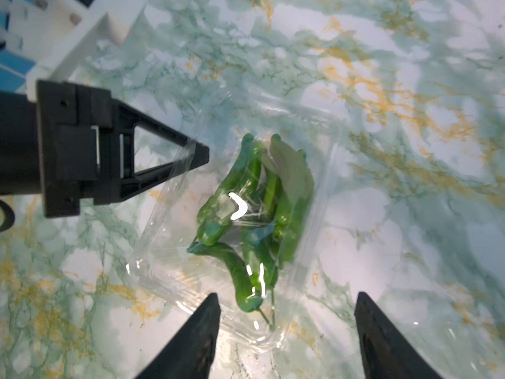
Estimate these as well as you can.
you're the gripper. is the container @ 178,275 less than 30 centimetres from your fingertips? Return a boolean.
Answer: True
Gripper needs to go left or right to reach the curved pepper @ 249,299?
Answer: Left.
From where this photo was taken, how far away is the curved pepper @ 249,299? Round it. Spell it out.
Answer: Seventeen centimetres.
